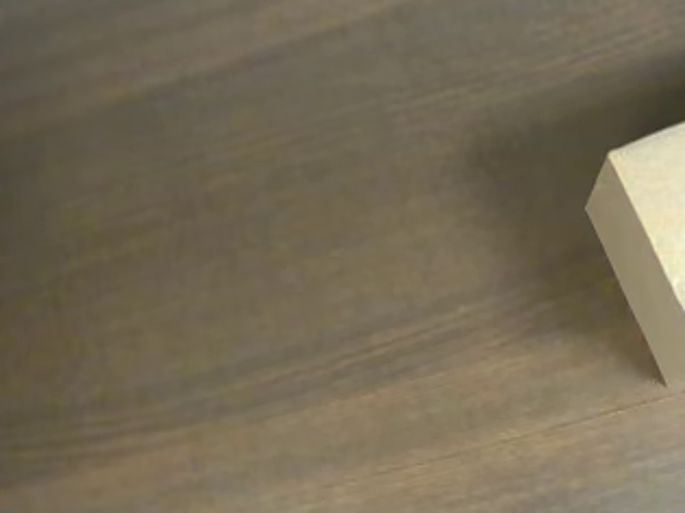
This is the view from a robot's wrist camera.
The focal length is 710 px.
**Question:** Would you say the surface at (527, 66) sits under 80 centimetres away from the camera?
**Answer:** yep

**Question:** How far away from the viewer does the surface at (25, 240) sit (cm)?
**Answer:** 56.8 centimetres

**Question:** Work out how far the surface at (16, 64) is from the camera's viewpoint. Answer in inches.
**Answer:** 24.2 inches

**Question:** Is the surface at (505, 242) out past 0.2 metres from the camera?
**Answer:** yep

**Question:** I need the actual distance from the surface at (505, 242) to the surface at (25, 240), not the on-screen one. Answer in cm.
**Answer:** 36.8 centimetres

